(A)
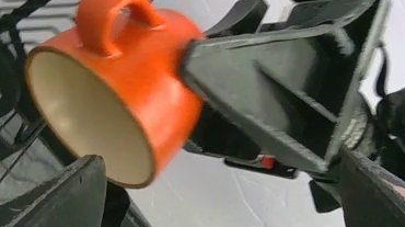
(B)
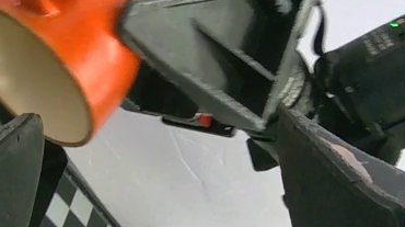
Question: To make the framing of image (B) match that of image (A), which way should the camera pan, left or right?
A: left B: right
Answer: A

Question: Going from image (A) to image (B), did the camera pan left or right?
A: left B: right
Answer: B

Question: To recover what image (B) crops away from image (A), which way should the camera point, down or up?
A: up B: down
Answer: A

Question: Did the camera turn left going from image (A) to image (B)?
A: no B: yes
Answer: A

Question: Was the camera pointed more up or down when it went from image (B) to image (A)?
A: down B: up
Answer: B

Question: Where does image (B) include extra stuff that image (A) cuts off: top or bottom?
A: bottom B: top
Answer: A

